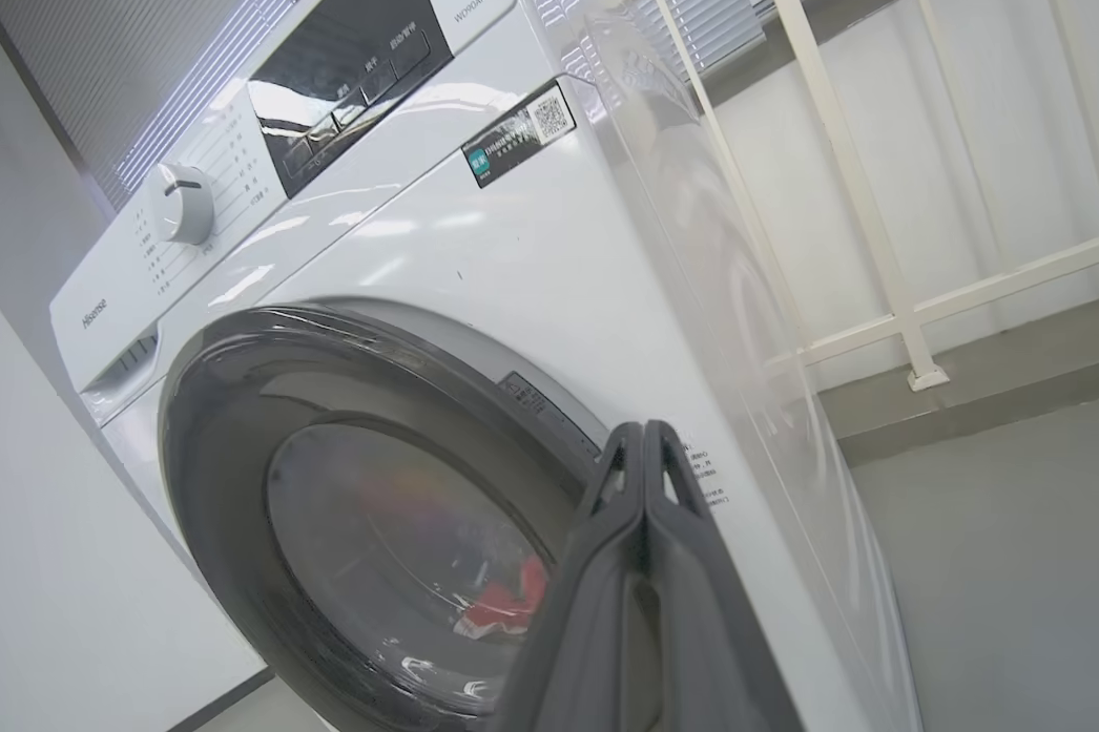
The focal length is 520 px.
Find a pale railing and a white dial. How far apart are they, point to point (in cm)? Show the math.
Pale railing: at (901, 292), depth ≈ 99.0 cm
White dial: at (182, 201), depth ≈ 33.6 cm
Difference across the image ≈ 82.9 cm
Depth difference = 99.0 - 33.6 = 65.4 cm
Total distance = √(difference across the image² + depth difference²) = √(82.9² + 65.4²) = 105.6 cm
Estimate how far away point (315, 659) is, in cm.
47.4
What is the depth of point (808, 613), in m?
0.32
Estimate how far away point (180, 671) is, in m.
1.40
